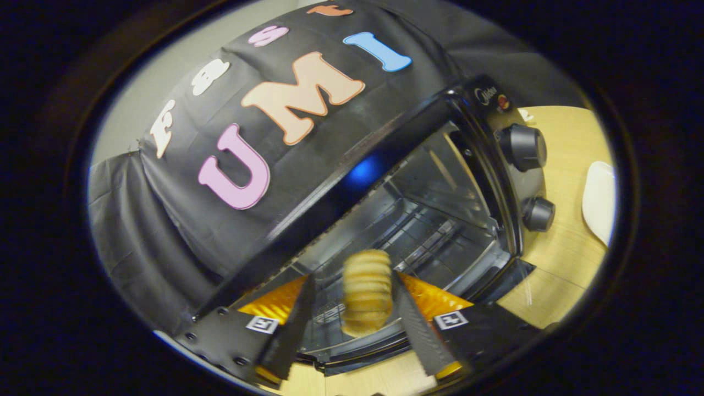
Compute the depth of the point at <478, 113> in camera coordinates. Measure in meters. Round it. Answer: Around 0.07 meters
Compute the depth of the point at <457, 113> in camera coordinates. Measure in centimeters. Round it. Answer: Around 7 centimeters
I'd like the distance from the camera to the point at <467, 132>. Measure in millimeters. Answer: Around 78 millimeters
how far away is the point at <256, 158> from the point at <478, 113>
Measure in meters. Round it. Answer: Around 0.64 meters
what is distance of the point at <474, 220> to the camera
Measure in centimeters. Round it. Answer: Around 15 centimeters
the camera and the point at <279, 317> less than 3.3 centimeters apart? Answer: No
